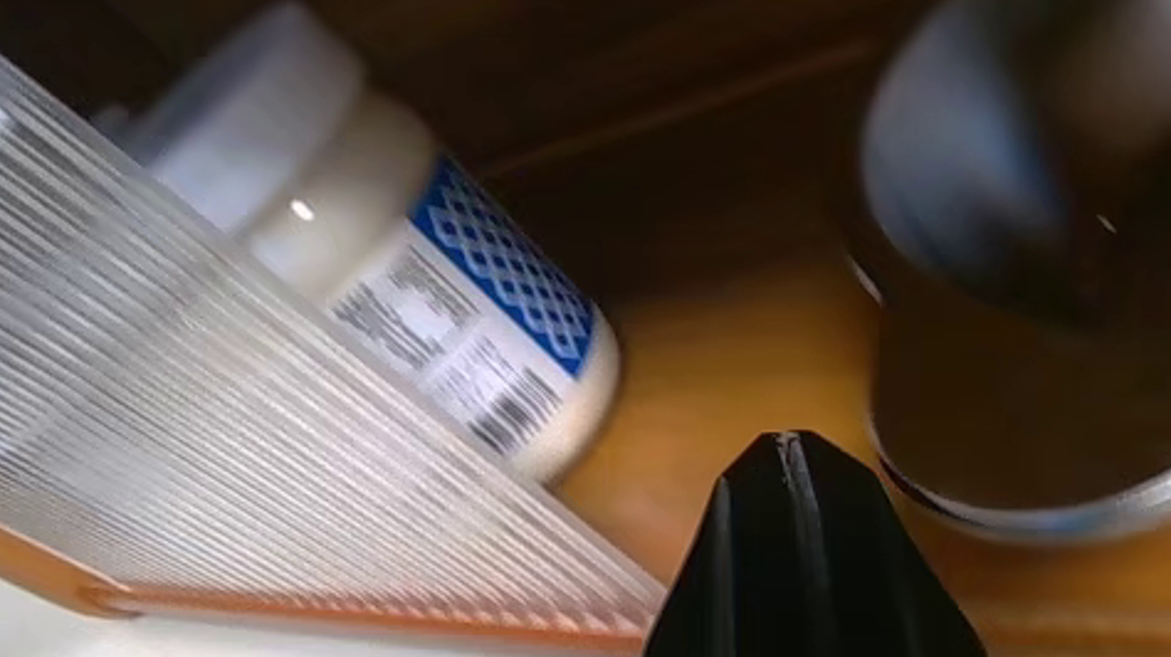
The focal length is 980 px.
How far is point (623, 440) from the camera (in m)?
0.20
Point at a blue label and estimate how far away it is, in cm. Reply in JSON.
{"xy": [455, 216], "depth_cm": 18.5}
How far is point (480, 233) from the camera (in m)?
0.19
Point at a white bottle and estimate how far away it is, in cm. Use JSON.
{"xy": [312, 166], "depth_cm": 16.3}
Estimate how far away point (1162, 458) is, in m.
0.09
